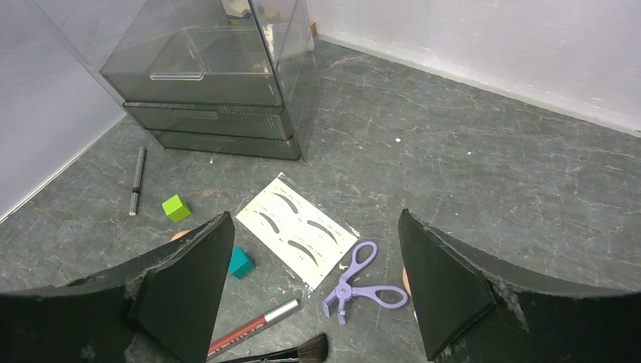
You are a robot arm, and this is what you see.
Compute the depth of the spot at pixel (42,178) in camera coordinates. [centimetres] Just the number. 61.5
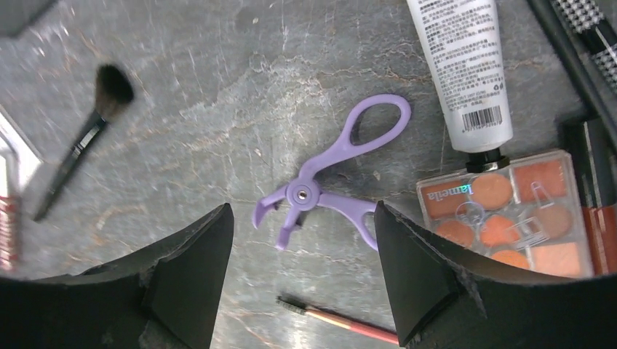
Compute the depth of the spot at pixel (455,49) in camera coordinates. [centimetres] Just the number. 13.2
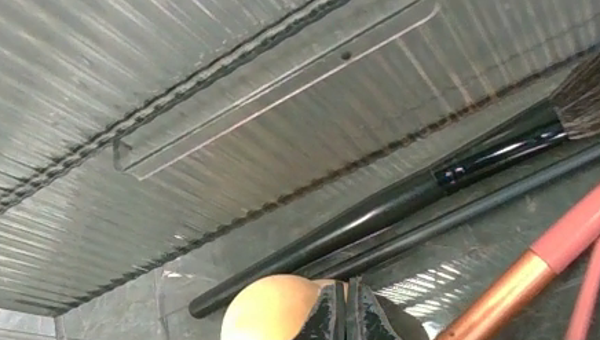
Compute the depth of the spot at pixel (553,339) in camera coordinates. [centimetres] Just the number. 15.7
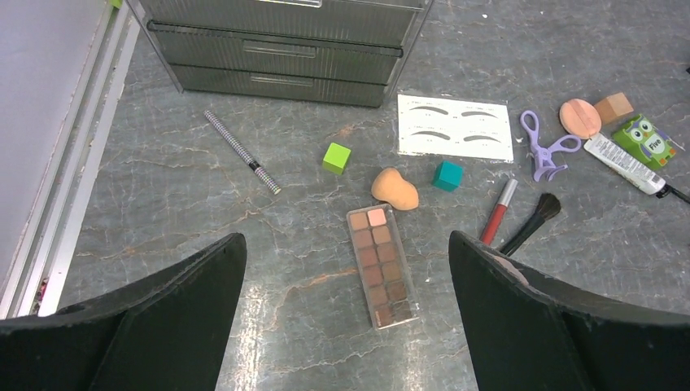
Compute the depth of the spot at pixel (54,68) in camera coordinates. [centimetres] Just the number. 41.4
